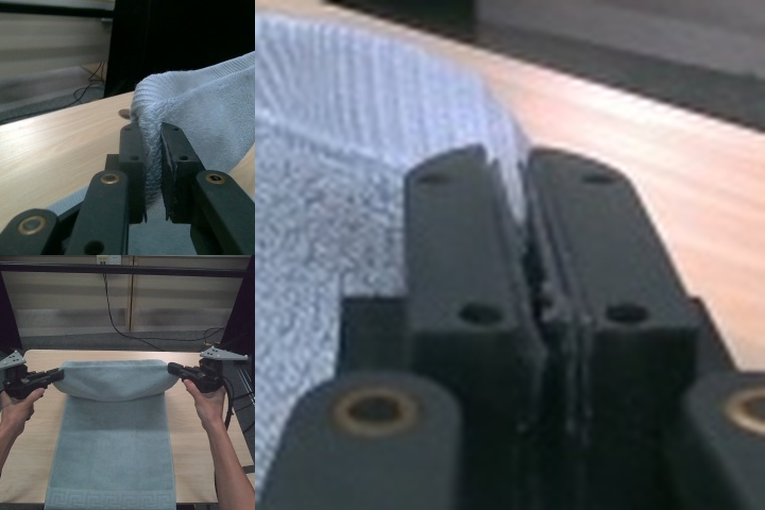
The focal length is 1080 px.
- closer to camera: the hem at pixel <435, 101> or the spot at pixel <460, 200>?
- The spot at pixel <460, 200>
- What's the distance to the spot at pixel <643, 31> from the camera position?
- Roughly 1.940 m
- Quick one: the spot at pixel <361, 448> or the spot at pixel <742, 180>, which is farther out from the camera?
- The spot at pixel <742, 180>
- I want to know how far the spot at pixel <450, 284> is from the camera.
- Roughly 0.085 m
